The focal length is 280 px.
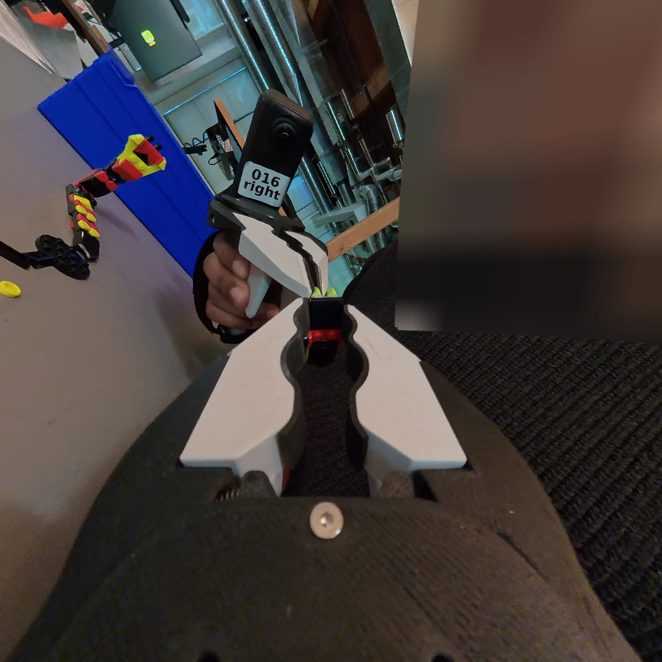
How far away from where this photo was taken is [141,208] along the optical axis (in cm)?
37.8

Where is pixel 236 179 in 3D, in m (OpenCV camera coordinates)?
(-0.082, -0.132, 0.241)

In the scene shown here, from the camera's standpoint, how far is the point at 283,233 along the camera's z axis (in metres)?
0.206

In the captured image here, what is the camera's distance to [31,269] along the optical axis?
0.156 metres

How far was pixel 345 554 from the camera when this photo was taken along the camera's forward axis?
0.151ft

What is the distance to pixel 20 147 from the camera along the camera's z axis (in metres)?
0.223

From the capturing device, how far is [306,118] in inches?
8.50

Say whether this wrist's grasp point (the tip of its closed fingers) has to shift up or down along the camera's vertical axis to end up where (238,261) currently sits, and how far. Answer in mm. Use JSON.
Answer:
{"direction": "up", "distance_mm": 35}

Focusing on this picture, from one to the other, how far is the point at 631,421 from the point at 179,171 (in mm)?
492

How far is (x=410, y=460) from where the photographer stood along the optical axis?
0.210 feet

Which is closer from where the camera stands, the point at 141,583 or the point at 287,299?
the point at 141,583

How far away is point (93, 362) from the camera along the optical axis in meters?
0.157

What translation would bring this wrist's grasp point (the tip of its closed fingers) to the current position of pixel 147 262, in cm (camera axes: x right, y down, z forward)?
(-21.2, -6.5, 16.8)

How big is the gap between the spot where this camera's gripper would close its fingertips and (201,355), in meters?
0.209

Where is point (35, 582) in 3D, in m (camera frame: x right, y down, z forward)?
(-0.090, 0.076, 0.084)

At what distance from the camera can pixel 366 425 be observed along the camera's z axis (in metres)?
0.072

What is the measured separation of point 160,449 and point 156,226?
0.427 metres

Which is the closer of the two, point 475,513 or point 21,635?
point 475,513

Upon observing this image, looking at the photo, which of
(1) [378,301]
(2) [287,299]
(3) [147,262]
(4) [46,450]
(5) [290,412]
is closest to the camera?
(5) [290,412]

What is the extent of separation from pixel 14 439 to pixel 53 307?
0.085 m

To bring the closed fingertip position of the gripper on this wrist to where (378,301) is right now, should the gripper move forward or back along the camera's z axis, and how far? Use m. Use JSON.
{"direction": "forward", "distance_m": 0.134}

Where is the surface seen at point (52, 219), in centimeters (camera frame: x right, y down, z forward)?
(-20.5, -8.2, 20.4)

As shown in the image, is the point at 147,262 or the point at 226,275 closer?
the point at 226,275

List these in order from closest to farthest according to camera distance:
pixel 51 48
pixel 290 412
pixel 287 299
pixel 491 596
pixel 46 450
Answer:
pixel 491 596
pixel 290 412
pixel 46 450
pixel 287 299
pixel 51 48

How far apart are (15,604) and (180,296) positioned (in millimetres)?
316

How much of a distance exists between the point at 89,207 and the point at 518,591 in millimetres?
349

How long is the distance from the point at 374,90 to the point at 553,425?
4.543 meters
